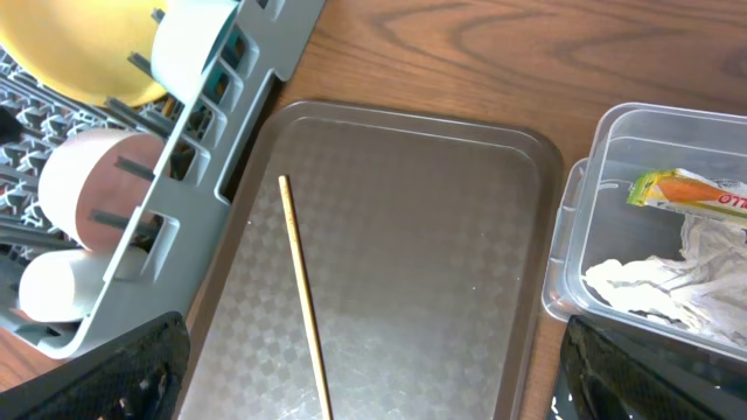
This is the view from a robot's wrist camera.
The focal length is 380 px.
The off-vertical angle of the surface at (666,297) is 90°.
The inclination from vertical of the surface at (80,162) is 81°.
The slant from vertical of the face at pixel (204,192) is 5°.
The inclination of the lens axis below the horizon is 69°.
